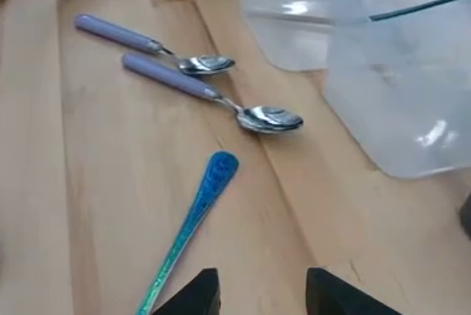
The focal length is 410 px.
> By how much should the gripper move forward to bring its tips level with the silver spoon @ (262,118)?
20.8 centimetres in the pointing direction.
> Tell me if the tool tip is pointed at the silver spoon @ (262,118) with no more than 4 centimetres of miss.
yep
